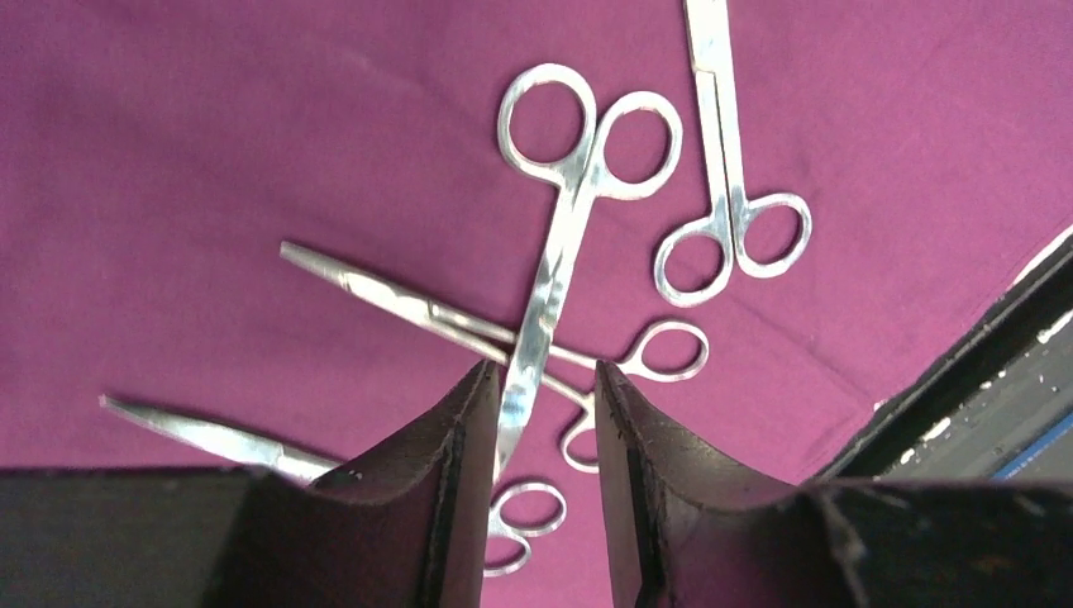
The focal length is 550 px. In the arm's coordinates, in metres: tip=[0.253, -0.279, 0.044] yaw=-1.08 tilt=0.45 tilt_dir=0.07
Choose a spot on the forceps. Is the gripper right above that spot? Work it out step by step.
Forceps: at (430, 310)
Spot straight below the gripper: (528, 326)
Gap right in the picture ≈ -0.029 m
Gap up in the picture ≈ 0.009 m
Picture right, in the arm's axes = (cos(yaw), sin(yaw)) = (cos(-1.08), sin(-1.08)) = (0.471, -0.882)
Picture up, in the arm's axes = (-sin(yaw), cos(yaw)) = (0.882, 0.471)
Move = gap right · picture right + gap up · picture up = -0.029 · (0.471, -0.882) + 0.009 · (0.882, 0.471) = (-0.006, 0.030) m
Target = tip + move = (0.253, -0.279) + (-0.006, 0.030) = (0.247, -0.249) m
Distance to move = √((-0.006)² + 0.030²) = 0.031 m
Lined up (within 0.02 m)? 0.031 ≥ 0.02, so no
